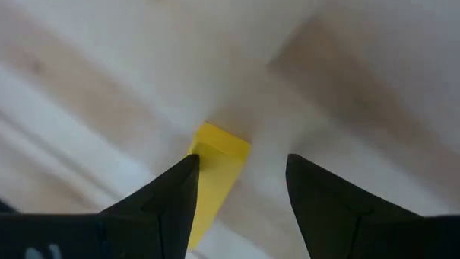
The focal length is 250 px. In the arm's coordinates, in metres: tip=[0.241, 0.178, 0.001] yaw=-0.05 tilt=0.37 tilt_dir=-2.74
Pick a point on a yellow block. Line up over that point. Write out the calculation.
Yellow block: pixel (218, 161)
Going straight down, the gripper lands at: (244, 165)
Error right in the picture ≈ -0.010 m
Error up in the picture ≈ 0.001 m
Picture right, in the arm's axes = (cos(yaw), sin(yaw)) = (cos(-0.05), sin(-0.05)) = (0.999, -0.050)
Picture up, in the arm's axes = (-sin(yaw), cos(yaw)) = (0.050, 0.999)
Move = error right * picture right + error up * picture up = -0.010 * (0.999, -0.050) + 0.001 * (0.050, 0.999) = (-0.010, 0.001) m
Target = tip + move = (0.241, 0.178) + (-0.010, 0.001) = (0.231, 0.179) m
Length of the move = sqrt((-0.010)^2 + 0.001^2) = 0.010 m
Lined up to begin with (within 0.02 m)? 0.010 < 0.02, so yes
